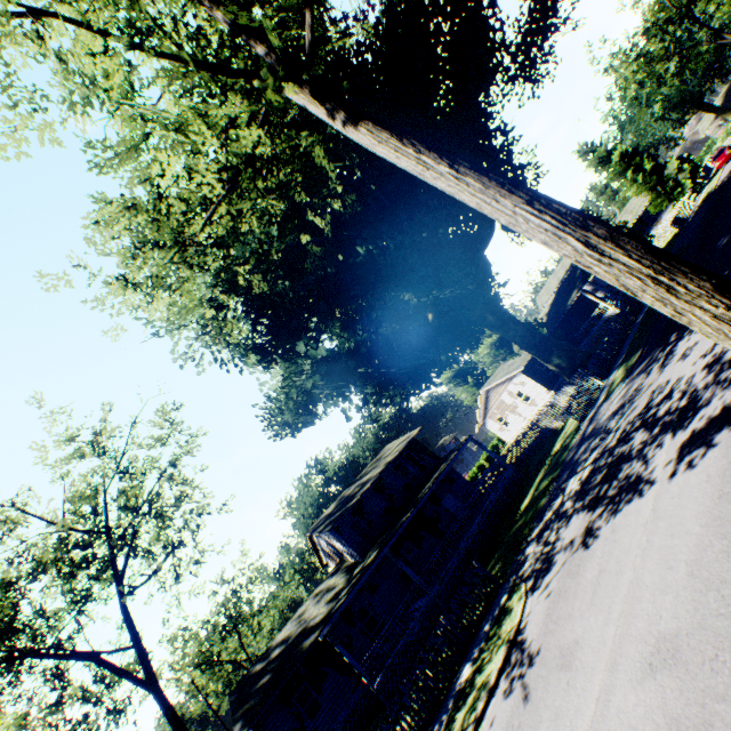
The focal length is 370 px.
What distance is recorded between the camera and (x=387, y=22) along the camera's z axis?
22.9 m

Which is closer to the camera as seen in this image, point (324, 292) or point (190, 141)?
point (190, 141)

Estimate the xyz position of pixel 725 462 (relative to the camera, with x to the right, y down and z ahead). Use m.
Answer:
(7.20, 1.93, 7.30)

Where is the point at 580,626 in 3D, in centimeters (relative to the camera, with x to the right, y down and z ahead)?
(471, 571, 800)

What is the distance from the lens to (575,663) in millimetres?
7367

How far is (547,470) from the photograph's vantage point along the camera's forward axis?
807 inches

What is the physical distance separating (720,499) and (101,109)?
13.9m

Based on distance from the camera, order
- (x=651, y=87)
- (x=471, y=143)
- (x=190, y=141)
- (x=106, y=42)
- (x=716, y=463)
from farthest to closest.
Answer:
(x=651, y=87)
(x=471, y=143)
(x=106, y=42)
(x=716, y=463)
(x=190, y=141)

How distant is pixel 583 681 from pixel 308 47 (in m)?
14.0

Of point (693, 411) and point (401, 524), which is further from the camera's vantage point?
point (401, 524)

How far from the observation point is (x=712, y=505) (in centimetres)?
684

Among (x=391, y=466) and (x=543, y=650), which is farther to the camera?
(x=391, y=466)

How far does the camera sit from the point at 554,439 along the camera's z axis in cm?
2461

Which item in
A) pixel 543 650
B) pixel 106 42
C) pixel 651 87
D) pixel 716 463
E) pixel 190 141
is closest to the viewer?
pixel 190 141

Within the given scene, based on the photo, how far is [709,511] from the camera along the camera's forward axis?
6789 millimetres

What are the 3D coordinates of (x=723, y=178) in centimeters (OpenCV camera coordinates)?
(3466, -1807, 3538)

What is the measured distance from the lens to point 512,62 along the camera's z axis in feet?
80.0

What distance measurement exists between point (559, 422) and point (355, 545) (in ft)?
54.6

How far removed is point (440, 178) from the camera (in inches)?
239

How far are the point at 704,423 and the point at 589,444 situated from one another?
769 centimetres

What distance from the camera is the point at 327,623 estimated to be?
1834cm

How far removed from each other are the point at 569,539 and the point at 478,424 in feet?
110

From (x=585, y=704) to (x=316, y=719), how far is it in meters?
19.9
